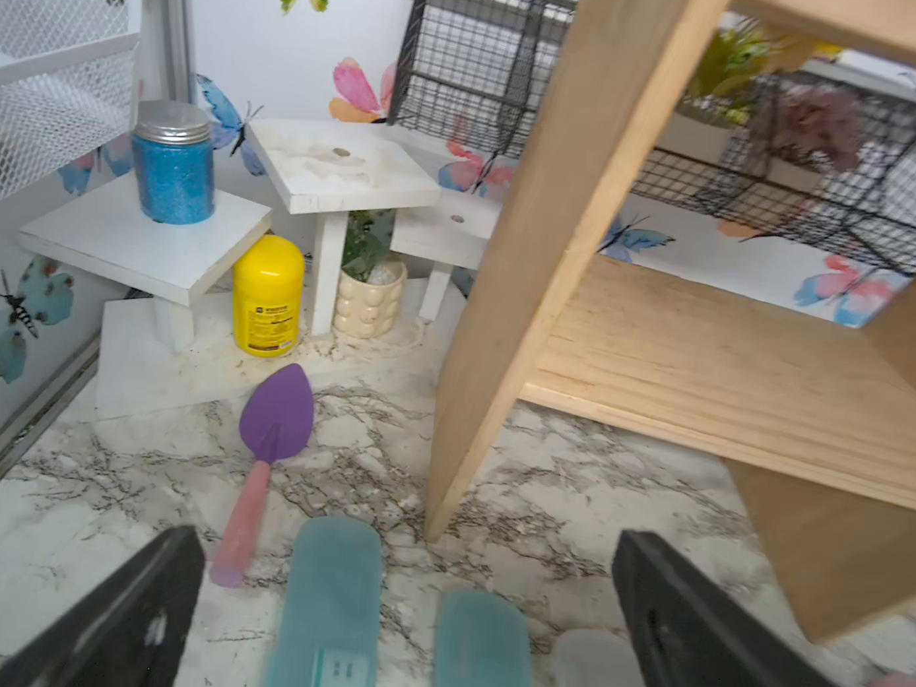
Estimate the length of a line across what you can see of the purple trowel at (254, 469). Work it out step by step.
Real span ≈ 17.6 cm
Endpoints: (222, 539), (302, 369)
Span in pixels = √((302 − 222)² + (539 − 369)²) = 188 px
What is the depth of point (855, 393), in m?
0.357
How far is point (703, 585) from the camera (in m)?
0.076
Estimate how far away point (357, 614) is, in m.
0.356
